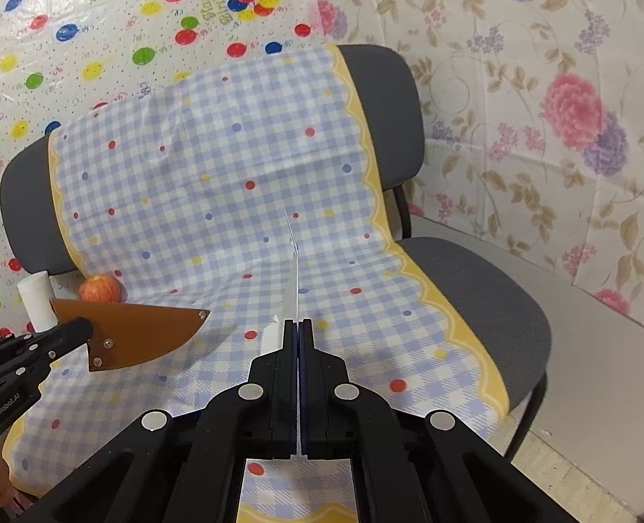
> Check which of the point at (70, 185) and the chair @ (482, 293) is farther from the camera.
The point at (70, 185).
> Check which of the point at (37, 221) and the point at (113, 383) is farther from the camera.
The point at (37, 221).
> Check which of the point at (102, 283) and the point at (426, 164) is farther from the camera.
The point at (426, 164).
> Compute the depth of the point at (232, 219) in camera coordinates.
49.7 centimetres.
